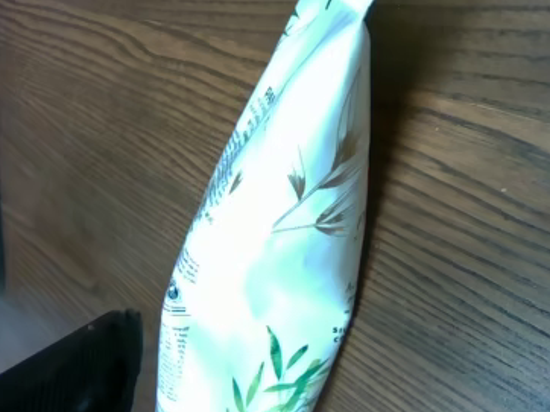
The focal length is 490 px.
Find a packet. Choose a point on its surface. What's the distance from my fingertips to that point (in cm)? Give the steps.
Where the fingertips would meet: pixel (349, 340), depth ≈ 9.5 cm
Packet: pixel (259, 298), depth ≈ 14.6 cm
Forward = object depth - fingertip depth = 14.6 - 9.5 = 5.1 cm
Right of the fingertips ≈ -2.7 cm
Down from the fingertips ≈ 0.7 cm
Distance = √(forward² + right² + down²) = √(5.1² + (-2.7)² + 0.7²) = 5.8 cm
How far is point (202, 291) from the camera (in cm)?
14.2
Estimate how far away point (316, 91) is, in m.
0.11
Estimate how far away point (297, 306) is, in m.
0.15
